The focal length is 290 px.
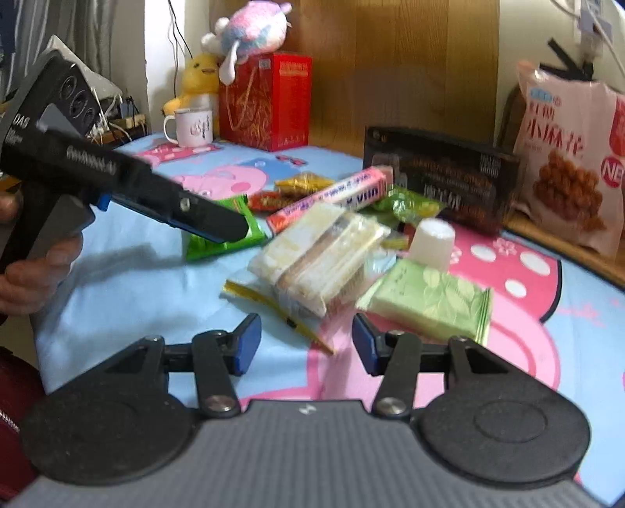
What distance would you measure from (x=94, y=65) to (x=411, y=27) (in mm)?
1268

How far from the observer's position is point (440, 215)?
0.316m

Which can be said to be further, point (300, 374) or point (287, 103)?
point (287, 103)

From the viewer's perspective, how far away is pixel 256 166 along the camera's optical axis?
44.3 centimetres

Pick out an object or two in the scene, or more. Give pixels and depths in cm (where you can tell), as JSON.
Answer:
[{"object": "big pink-white snack bag", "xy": [566, 156]}, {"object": "bright green packet", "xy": [238, 245]}, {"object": "red gift bag", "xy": [266, 102], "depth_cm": 48.6}, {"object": "white cup", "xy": [432, 242], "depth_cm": 19.2}, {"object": "wafer pack", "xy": [324, 254], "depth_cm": 18.2}, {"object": "blue cartoon sheet", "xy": [129, 281], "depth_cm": 20.4}]

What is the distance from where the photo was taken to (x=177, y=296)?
0.641 ft

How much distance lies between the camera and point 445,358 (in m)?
0.083

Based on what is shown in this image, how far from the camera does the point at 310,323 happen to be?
0.172 meters

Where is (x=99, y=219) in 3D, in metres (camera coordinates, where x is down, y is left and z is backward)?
(-0.039, 0.255, -0.296)

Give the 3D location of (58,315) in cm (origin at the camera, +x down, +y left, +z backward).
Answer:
(5.1, 19.5, -16.4)

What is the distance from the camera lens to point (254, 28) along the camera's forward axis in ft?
1.417

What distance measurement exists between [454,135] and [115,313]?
0.524 metres

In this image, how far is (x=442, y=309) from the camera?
0.158 meters

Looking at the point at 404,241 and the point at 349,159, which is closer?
the point at 404,241

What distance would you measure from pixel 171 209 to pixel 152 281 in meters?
0.101

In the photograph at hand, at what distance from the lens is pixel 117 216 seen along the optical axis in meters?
0.301

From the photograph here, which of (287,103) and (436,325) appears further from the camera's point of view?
(287,103)

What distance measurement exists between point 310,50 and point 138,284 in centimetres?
55.7
